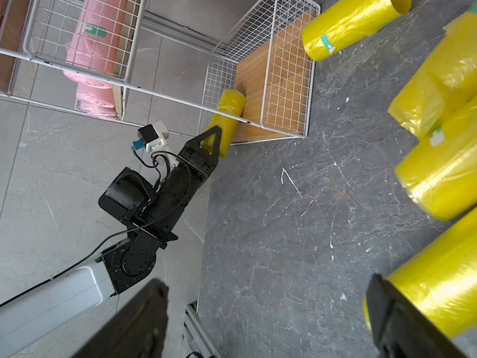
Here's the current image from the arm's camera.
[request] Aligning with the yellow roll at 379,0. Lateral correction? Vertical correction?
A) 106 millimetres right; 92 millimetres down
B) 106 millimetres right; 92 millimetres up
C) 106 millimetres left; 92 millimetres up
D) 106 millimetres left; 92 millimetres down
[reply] B)
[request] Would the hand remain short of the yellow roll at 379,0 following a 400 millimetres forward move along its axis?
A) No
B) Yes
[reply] A)
